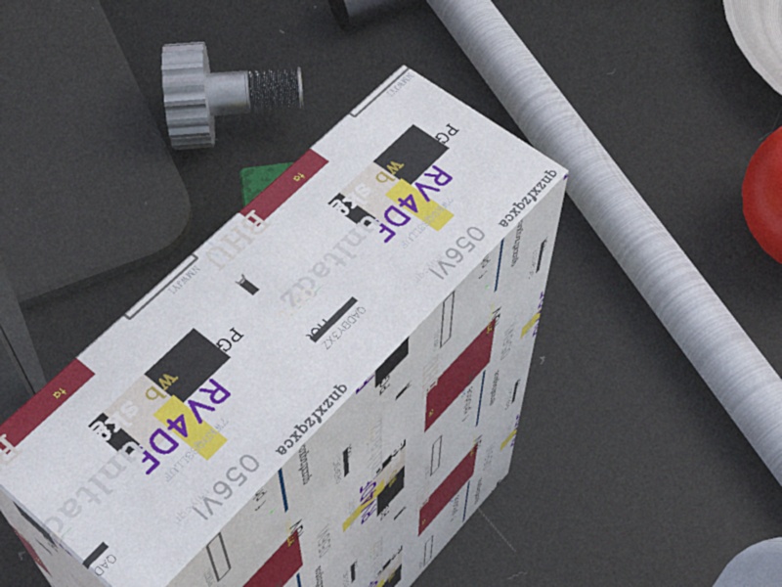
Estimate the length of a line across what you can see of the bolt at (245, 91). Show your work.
Actual size: about 6.3 cm
Edges: (164, 97), (301, 87)
Size in the image = sqrt((301 - 164)^2 + (97 - 87)^2) = 137 px
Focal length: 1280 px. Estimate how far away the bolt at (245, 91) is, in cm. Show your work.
Depth = focal length * actual size / size in the image = 1280 * 6.3 / 137 = 58.9 cm
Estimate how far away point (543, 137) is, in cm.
58.1
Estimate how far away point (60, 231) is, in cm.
56.5
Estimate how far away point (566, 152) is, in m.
0.573
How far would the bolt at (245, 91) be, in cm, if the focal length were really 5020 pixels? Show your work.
Depth = focal length * actual size / size in the image = 5020 * 6.3 / 137 = 230.8 cm
